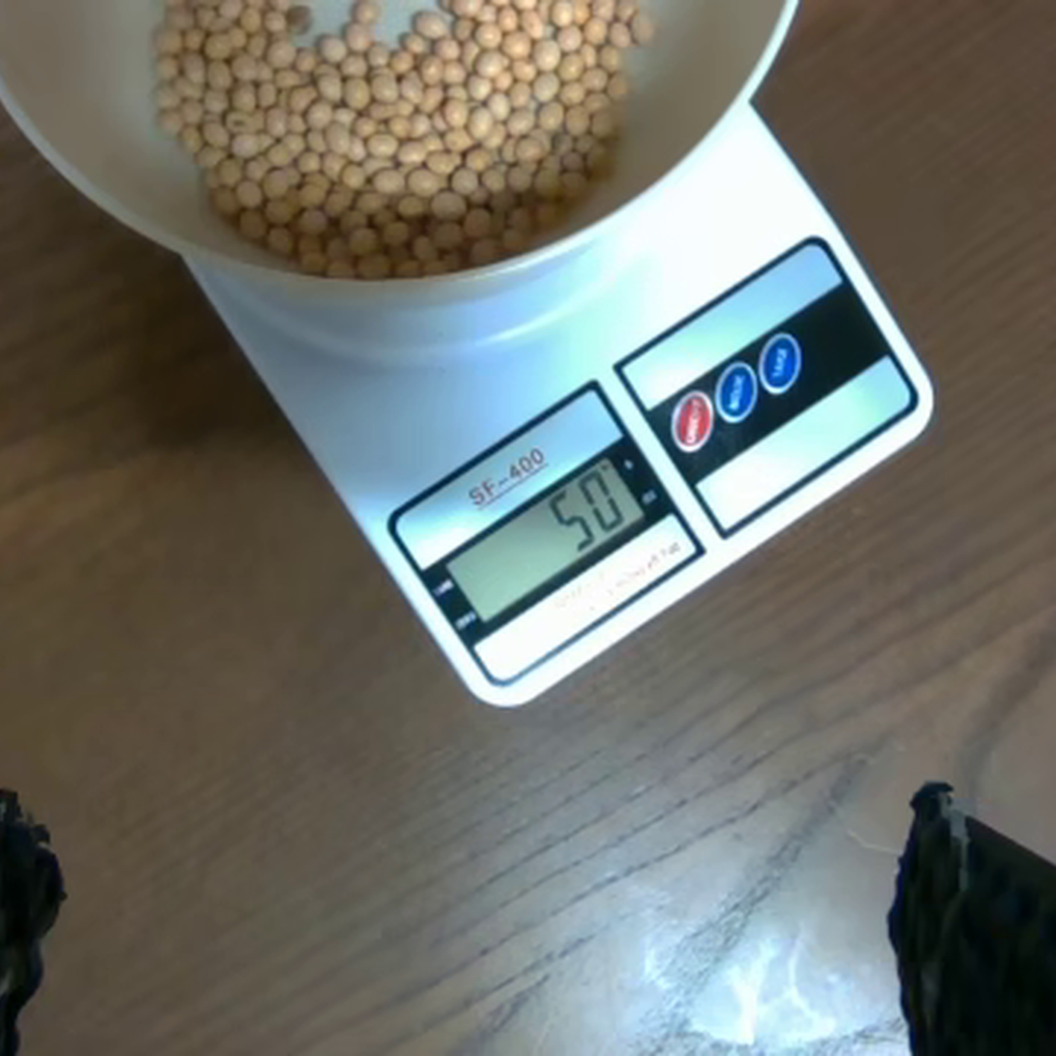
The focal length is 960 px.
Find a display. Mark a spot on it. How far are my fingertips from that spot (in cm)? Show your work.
Where the fingertips would meet: at (472, 866), depth ≈ 9.5 cm
Display: at (588, 511), depth ≈ 25.3 cm
Ahead = object depth - fingertip depth = 25.3 - 9.5 = 15.8 cm
Right of the fingertips ≈ 2.9 cm
Down from the fingertips ≈ -3.8 cm
Distance = √(ahead² + right² + down²) = √(15.8² + 2.9² + (-3.8)²) = 16.5 cm
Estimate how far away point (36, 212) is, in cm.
27.7
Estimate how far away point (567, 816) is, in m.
0.266
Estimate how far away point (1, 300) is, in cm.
27.5
